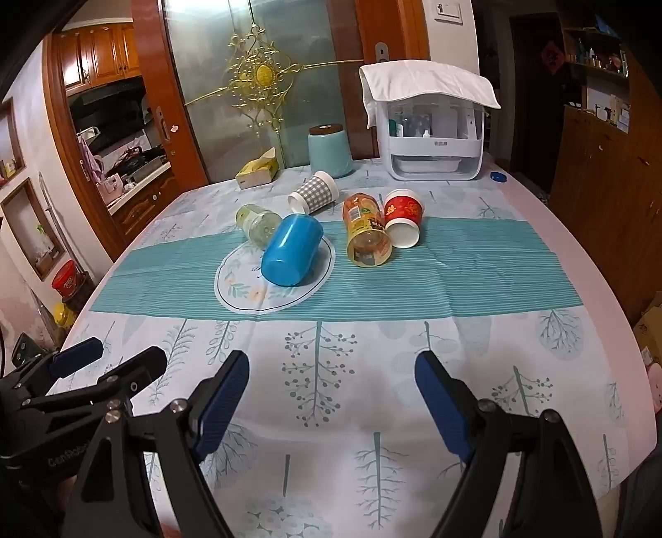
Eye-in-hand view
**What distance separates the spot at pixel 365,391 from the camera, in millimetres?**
236 millimetres

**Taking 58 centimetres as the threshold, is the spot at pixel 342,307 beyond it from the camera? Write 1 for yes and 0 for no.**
0

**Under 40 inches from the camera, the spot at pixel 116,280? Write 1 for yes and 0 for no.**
1

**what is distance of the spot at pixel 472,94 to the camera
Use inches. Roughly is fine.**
14 inches

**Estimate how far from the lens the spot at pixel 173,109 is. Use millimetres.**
587 millimetres

